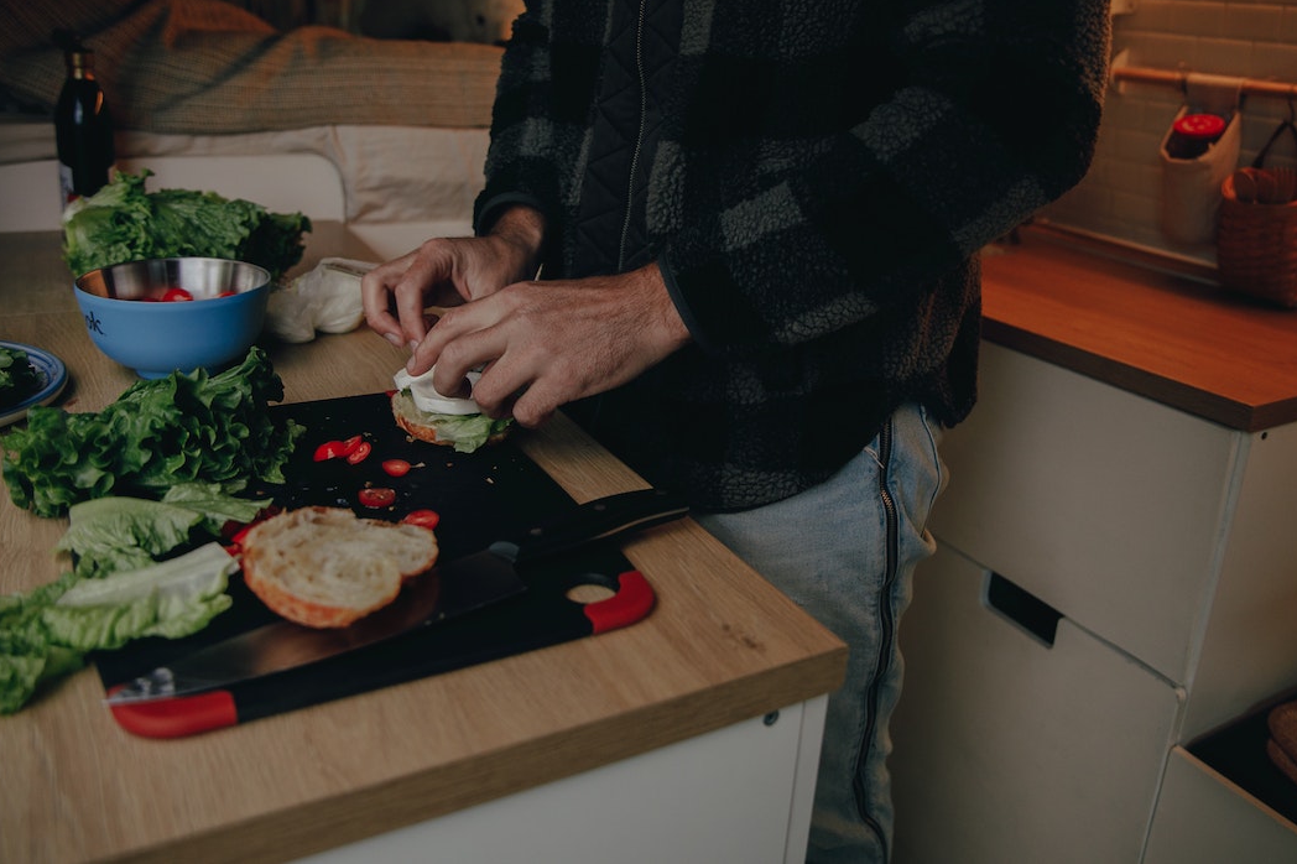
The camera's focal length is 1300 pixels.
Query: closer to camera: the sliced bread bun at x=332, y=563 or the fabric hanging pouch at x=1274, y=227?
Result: The sliced bread bun.
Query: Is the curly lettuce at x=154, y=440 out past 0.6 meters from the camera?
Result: Yes.
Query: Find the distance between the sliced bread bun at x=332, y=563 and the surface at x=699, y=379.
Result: 0.354 meters.
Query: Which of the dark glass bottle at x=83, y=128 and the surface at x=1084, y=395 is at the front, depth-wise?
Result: The surface at x=1084, y=395.
